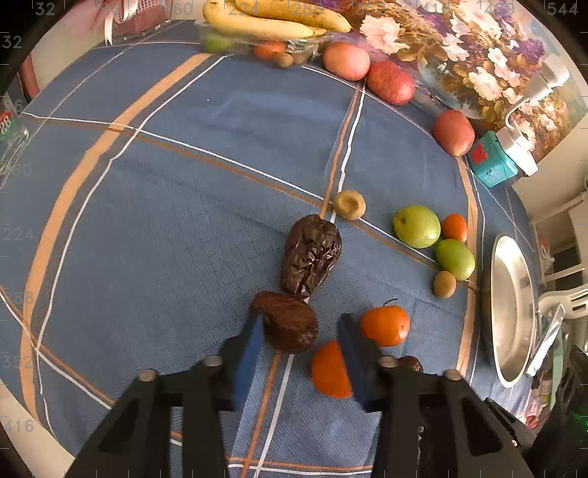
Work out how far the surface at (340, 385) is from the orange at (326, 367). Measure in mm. approximately 14 millimeters
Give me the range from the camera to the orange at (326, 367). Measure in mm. approximately 122 millimeters
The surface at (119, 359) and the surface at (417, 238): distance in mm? approximately 246 millimeters
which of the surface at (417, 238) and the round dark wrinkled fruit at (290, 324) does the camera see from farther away the surface at (417, 238)
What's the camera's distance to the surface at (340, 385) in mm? approximately 118 millimeters
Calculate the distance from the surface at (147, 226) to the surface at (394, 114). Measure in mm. approximately 329 millimeters
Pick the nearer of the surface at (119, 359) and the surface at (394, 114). the surface at (119, 359)
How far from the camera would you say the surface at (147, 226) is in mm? approximately 134 millimeters
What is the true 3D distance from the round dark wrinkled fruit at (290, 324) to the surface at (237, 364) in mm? approximately 48 millimeters
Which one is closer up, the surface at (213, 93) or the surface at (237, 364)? the surface at (237, 364)
